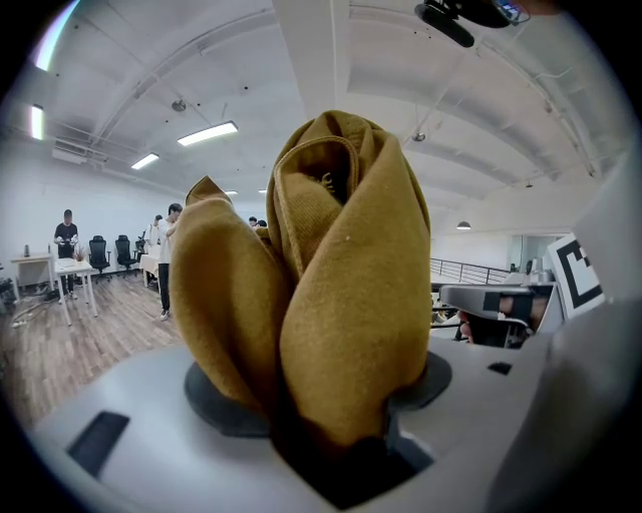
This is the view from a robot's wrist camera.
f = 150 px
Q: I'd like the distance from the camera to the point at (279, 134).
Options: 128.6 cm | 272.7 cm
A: 272.7 cm
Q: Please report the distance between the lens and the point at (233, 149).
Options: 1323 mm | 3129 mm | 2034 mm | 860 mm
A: 3129 mm
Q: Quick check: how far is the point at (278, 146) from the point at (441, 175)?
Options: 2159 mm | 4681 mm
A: 4681 mm
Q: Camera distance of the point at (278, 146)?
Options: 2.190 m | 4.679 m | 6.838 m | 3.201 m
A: 3.201 m
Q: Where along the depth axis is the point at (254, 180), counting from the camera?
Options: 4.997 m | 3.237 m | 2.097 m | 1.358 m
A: 4.997 m
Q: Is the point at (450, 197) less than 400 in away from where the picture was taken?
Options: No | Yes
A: Yes
